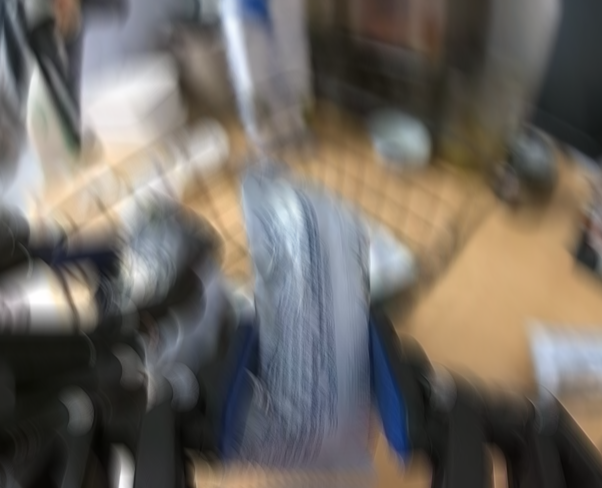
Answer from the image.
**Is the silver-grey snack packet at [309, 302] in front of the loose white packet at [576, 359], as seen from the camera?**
Yes

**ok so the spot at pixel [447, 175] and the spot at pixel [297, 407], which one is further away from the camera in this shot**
The spot at pixel [447, 175]

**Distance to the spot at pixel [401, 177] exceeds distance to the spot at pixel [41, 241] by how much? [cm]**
25.5 centimetres

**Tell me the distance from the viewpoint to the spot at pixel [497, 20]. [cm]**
34.0 centimetres

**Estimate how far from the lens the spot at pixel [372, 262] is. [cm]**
28.3 centimetres

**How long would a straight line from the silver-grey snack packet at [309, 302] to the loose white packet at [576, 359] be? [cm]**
24.4 centimetres

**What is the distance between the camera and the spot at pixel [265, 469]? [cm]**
9.3 centimetres

